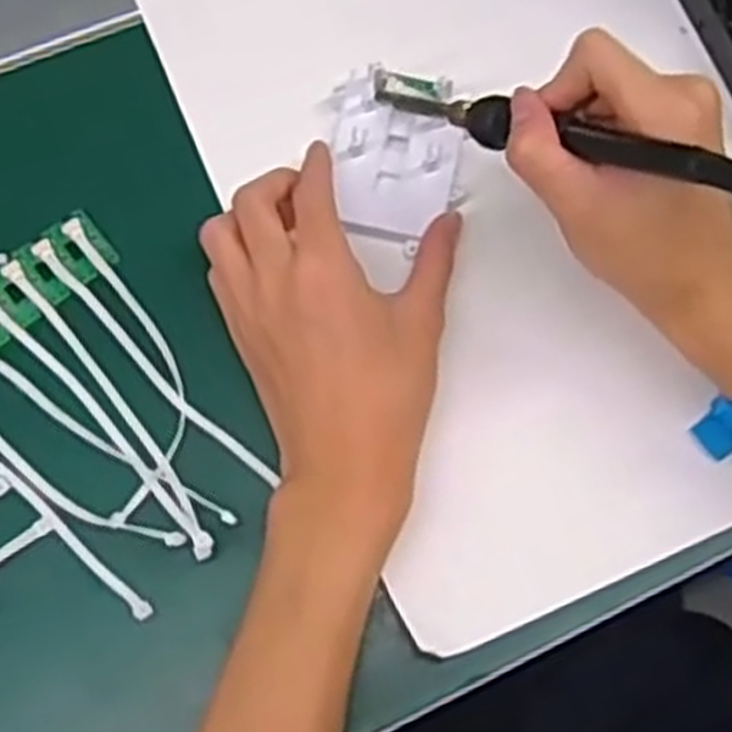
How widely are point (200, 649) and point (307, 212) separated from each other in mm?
184

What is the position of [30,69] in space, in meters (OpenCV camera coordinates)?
(-0.162, -0.143, 0.520)

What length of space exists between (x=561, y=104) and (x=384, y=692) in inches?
9.72

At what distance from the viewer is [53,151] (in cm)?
50.8

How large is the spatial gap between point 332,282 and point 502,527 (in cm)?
12.6

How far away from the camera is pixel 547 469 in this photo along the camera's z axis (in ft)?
1.528

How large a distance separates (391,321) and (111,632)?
170 millimetres

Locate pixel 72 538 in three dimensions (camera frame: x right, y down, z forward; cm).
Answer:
(-12.1, 7.1, 45.8)

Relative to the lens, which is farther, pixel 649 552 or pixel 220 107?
pixel 220 107

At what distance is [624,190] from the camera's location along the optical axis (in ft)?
1.320

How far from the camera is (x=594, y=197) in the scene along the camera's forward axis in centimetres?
40.7

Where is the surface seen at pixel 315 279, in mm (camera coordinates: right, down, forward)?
(-20, -35, 435)

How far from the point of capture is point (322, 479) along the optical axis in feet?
1.402

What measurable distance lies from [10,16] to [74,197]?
10.3cm

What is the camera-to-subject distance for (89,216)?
0.497m

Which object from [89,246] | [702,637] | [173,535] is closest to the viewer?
[173,535]

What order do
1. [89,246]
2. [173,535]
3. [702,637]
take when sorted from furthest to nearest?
[702,637] → [89,246] → [173,535]

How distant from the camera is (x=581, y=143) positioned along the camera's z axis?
1.320 feet

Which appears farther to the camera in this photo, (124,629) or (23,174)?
(23,174)

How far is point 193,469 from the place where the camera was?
0.467m

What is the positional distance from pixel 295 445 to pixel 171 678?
105 millimetres

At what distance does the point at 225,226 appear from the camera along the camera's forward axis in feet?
1.508

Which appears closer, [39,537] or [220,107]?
[39,537]
